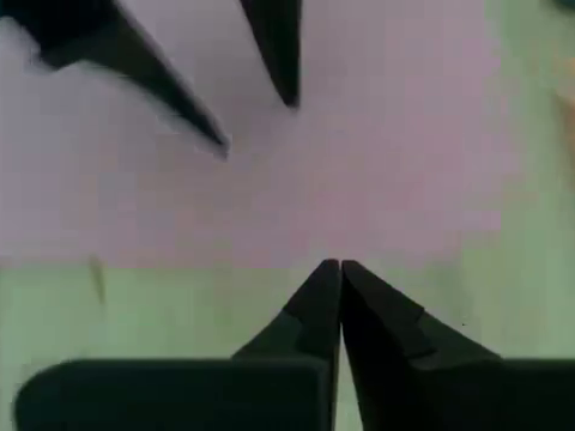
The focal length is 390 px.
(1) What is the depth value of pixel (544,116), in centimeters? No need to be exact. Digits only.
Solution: 21
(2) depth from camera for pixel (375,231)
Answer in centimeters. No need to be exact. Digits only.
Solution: 19
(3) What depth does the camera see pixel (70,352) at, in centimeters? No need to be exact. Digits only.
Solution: 18
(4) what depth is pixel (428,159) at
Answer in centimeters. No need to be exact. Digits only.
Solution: 20
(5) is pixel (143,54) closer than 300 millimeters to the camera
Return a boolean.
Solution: True
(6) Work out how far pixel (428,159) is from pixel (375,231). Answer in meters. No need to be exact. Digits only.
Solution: 0.05
